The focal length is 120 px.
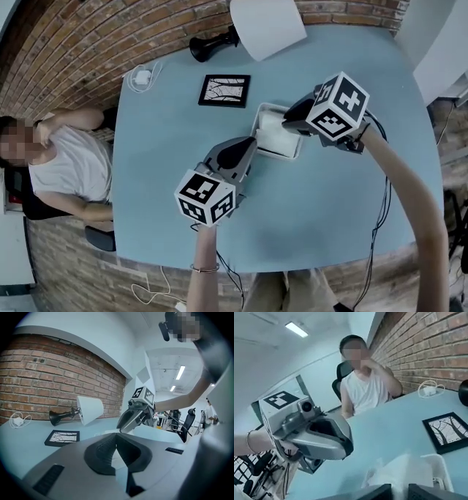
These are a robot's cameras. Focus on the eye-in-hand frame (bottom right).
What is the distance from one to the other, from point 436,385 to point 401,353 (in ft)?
1.709

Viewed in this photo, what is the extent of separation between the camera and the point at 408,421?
0.380m

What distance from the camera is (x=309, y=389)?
491.4cm

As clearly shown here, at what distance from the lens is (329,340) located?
4.482 meters

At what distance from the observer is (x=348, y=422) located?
26.50 inches

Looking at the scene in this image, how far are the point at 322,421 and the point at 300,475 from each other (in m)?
0.325

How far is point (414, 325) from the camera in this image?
2.031 feet

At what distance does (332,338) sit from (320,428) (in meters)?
4.997

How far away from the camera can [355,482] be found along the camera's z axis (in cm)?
24.9

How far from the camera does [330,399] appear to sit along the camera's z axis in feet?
16.065

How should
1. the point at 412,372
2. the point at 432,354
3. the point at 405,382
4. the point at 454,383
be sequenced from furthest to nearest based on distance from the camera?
the point at 405,382 → the point at 412,372 → the point at 432,354 → the point at 454,383

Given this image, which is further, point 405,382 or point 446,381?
point 405,382

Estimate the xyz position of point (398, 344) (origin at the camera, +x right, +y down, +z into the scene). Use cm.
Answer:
(38.6, -57.1, 97.3)

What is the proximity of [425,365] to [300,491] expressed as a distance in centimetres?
88.1

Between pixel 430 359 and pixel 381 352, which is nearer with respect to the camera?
pixel 430 359

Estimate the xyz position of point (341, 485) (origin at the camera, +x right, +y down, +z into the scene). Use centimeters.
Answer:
(-3.8, 19.3, 26.4)

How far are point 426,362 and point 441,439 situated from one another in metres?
0.603

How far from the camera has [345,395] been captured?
3.349 ft

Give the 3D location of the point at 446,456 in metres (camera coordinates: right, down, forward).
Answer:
(0.193, 0.103, 0.173)

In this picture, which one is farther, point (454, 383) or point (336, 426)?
point (454, 383)

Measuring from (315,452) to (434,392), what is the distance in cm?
58.7

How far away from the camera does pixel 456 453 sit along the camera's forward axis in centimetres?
16.2

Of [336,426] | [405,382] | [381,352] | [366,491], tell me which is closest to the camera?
[366,491]
